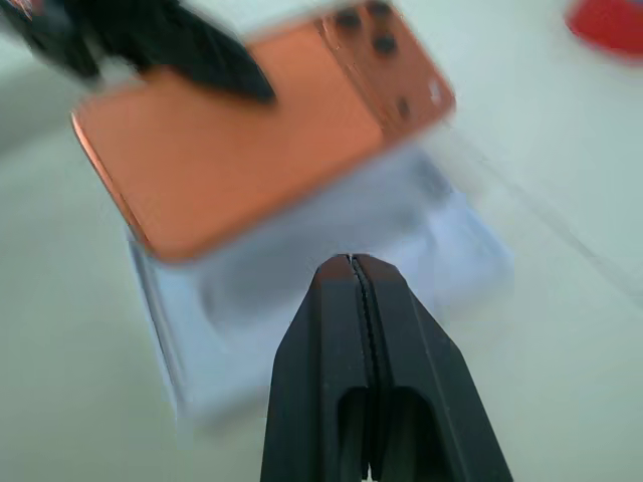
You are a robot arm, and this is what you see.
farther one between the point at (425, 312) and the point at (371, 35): The point at (371, 35)
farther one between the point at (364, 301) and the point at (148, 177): The point at (148, 177)
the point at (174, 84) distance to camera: 6.4 inches
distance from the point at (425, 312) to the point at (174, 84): 5.7 inches
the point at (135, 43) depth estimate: 6.4 inches
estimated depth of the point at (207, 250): 5.9 inches
